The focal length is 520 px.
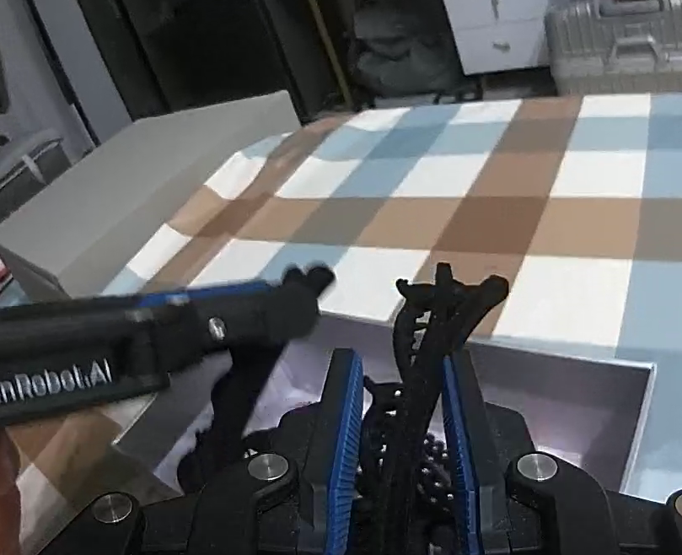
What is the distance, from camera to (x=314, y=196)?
462 mm

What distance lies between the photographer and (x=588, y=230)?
0.29 metres

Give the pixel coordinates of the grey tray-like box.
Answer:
[636,408]

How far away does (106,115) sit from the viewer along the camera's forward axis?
2.86 m

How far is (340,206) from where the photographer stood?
1.401 feet

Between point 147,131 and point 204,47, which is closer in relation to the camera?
point 147,131

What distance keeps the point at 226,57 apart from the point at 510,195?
200.0 cm

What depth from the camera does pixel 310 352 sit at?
243 millimetres

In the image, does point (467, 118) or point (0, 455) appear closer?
point (0, 455)

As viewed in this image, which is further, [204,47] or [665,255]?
[204,47]

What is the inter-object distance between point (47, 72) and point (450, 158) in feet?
11.11

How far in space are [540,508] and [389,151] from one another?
1.435 feet

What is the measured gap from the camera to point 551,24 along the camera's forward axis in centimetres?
112.5

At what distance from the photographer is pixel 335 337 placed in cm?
22.2

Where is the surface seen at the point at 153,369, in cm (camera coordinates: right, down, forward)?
(-4.3, 2.1, 11.1)

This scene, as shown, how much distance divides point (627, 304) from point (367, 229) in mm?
202

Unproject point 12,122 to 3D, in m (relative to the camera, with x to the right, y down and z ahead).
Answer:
(-2.172, -0.929, 2.782)

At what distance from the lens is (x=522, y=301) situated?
0.877 ft
